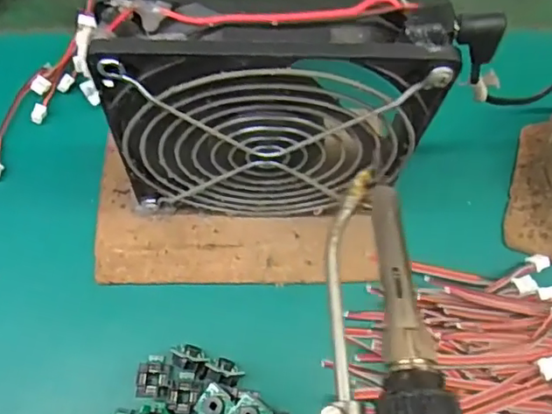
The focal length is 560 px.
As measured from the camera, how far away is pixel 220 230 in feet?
0.914

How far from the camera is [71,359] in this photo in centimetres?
25.2

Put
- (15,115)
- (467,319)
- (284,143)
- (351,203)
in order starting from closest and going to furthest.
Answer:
(351,203) < (284,143) < (467,319) < (15,115)

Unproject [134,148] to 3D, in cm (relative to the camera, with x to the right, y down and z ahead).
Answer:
(-5.5, -2.3, 21.7)

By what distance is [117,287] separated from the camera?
0.868 feet

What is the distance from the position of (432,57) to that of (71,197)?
0.189 m

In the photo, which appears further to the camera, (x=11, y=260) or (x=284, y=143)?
(x=11, y=260)

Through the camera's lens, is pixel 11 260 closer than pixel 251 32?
No

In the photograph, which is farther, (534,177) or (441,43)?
(534,177)

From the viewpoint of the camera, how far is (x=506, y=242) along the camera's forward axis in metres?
0.289

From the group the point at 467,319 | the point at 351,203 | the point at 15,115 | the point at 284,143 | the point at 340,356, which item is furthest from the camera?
the point at 15,115

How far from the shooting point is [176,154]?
22.3 cm

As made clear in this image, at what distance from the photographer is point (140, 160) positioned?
226mm

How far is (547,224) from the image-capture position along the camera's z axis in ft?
0.960

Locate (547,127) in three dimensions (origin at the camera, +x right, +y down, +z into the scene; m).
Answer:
(0.147, -0.043, 0.315)

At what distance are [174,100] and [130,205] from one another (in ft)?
0.340

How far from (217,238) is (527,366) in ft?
0.483

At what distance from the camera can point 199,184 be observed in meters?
0.247

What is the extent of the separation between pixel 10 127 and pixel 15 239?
0.063 m

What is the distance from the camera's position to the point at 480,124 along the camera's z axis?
326 millimetres

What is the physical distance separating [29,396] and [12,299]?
46 mm

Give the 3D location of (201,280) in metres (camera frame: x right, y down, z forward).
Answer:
(-0.036, 0.035, 0.269)

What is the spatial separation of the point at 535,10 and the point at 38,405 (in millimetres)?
363
